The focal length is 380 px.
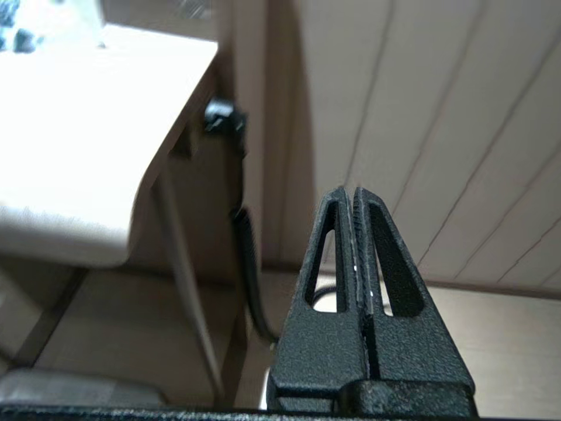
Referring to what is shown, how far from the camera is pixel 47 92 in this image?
29.0 centimetres

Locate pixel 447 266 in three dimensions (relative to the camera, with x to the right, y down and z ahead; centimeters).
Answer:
(43.8, 14.7, 94.4)

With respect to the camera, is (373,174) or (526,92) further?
(373,174)

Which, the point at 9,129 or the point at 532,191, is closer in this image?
the point at 9,129

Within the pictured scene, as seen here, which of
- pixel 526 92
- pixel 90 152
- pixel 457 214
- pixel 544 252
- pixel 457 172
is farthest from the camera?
pixel 544 252

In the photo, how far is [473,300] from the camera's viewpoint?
3.461 feet

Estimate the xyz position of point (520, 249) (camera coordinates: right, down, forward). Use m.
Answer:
(0.578, 0.093, 0.847)

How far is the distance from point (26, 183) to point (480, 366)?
1.07m

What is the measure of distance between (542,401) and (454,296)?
0.34 meters

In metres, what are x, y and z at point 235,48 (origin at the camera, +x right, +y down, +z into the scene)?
(-0.043, -0.157, 0.369)

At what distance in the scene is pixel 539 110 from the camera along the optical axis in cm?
54.0

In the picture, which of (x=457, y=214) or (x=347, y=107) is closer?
(x=347, y=107)

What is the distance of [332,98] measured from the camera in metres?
0.56

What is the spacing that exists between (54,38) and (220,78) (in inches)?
5.49

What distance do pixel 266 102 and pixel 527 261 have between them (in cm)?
77.6

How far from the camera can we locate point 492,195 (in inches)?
27.60

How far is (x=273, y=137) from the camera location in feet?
2.06

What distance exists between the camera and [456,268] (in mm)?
945

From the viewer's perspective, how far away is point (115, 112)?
290mm

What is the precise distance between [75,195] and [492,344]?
3.572 ft

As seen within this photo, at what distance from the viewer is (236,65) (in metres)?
0.38

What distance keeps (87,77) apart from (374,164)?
48.3 cm

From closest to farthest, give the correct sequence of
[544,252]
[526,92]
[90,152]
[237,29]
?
[90,152], [237,29], [526,92], [544,252]
